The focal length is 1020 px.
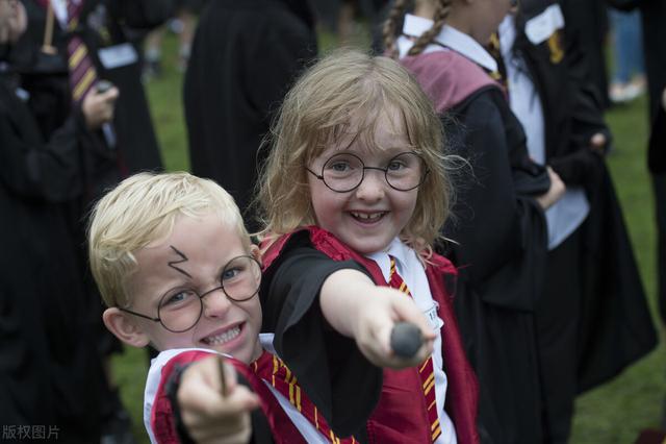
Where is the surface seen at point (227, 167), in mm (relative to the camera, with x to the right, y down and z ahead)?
(-421, -218, 4074)

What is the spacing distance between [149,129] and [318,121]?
274 cm

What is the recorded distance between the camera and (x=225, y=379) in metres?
1.23

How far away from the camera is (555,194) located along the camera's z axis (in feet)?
9.80

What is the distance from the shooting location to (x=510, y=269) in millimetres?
2863

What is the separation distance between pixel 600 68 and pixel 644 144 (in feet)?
5.72

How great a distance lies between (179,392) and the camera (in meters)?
1.31

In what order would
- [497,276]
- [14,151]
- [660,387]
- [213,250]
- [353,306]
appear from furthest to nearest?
1. [660,387]
2. [14,151]
3. [497,276]
4. [213,250]
5. [353,306]

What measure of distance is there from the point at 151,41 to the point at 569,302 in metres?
9.44

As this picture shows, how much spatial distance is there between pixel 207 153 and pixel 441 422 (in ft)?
7.56

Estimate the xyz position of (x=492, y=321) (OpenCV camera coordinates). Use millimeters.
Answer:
(465, 289, 2975)

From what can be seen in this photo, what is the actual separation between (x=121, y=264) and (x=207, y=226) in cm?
16

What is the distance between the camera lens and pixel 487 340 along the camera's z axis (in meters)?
2.98

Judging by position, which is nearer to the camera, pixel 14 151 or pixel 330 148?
pixel 330 148

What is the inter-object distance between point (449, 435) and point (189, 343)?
0.64 meters

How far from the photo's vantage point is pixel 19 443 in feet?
12.0

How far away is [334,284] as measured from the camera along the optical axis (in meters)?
1.54

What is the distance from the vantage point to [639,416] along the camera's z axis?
432 centimetres

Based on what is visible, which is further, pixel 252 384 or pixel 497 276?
pixel 497 276

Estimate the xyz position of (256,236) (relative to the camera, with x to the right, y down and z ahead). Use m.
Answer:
(-0.15, 0.03, 2.06)

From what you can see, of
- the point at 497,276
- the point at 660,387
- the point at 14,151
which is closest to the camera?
the point at 497,276

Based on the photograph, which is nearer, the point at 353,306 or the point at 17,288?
the point at 353,306

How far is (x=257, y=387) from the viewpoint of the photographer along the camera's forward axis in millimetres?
1806
